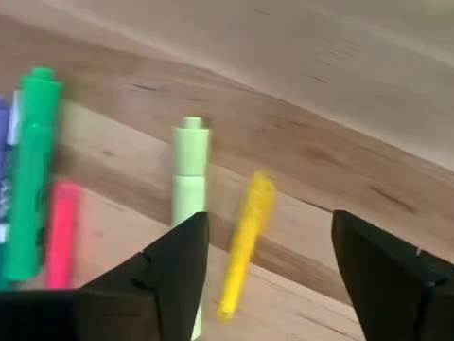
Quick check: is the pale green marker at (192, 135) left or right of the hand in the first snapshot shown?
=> left
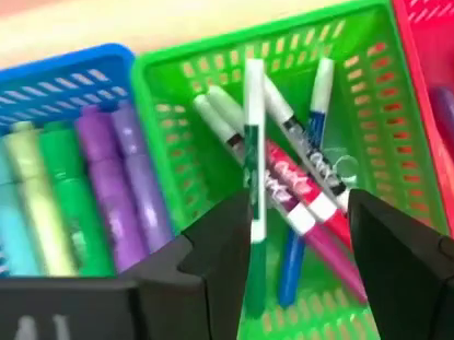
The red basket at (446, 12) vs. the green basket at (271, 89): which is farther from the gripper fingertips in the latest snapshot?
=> red basket
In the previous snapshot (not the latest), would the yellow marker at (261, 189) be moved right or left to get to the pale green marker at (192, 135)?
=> left
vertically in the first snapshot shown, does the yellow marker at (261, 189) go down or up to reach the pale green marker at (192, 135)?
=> up
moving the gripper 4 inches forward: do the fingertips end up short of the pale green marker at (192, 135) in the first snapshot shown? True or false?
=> false
